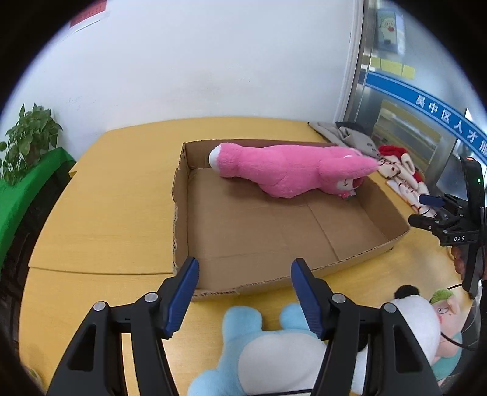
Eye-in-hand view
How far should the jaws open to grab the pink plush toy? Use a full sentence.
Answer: The pink plush toy measures 11.5 cm across.
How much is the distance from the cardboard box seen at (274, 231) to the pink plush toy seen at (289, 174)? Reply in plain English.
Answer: Straight-line distance, the cardboard box to the pink plush toy: 11.6 cm.
